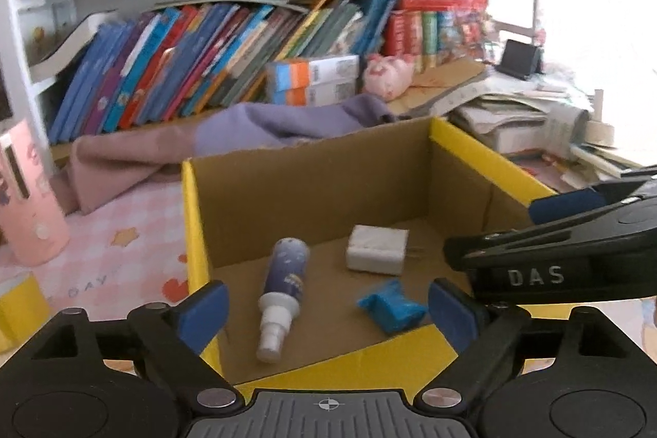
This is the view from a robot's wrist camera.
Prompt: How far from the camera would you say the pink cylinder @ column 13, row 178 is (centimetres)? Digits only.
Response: 29.8

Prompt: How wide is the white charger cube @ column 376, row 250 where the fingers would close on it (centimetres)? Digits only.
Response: 5.1

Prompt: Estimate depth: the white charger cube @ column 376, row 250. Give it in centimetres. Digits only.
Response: 32.8

